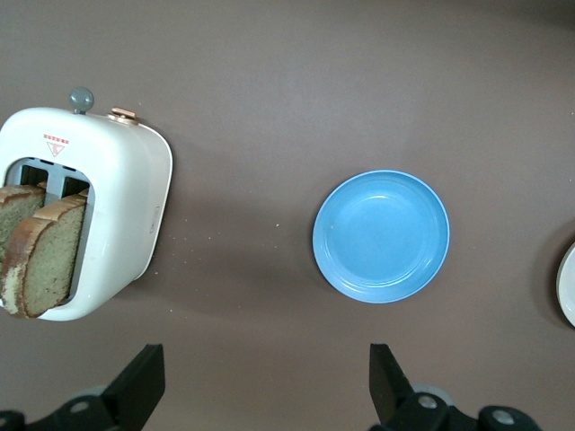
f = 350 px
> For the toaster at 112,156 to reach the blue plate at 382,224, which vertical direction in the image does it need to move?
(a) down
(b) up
(a) down
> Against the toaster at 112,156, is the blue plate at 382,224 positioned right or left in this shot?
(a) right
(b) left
(a) right
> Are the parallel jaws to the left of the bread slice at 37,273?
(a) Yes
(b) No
(b) No
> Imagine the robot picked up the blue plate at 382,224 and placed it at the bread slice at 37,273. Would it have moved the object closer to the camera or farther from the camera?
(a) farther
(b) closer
(b) closer
